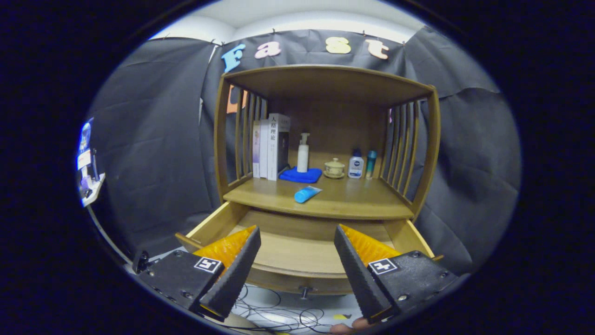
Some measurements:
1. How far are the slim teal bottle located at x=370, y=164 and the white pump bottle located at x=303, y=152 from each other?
about 0.290 meters
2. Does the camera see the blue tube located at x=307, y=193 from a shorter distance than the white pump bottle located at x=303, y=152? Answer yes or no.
yes
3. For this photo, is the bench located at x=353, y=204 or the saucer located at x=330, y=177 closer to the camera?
the bench
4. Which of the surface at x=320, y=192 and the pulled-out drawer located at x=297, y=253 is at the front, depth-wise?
the pulled-out drawer located at x=297, y=253
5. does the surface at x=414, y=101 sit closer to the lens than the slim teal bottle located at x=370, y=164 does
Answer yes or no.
yes
